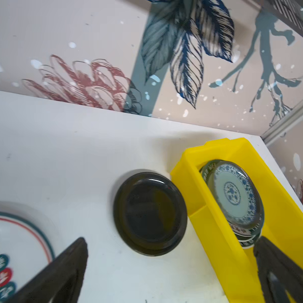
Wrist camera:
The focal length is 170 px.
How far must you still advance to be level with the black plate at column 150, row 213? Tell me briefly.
Looks like 19.0 cm.
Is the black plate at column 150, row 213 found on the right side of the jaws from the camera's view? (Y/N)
N
